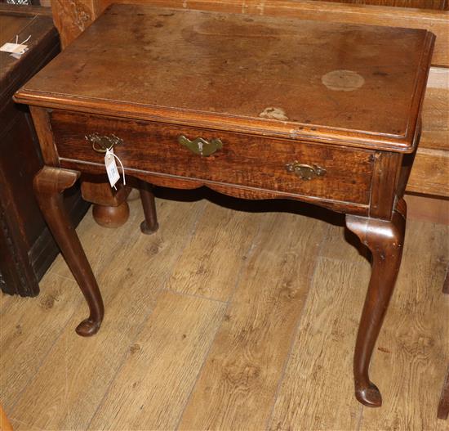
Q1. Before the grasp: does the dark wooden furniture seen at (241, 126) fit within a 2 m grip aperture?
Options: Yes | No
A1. Yes

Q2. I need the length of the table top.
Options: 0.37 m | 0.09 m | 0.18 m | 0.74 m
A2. 0.74 m

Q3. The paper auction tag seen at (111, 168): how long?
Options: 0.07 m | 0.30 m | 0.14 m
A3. 0.07 m

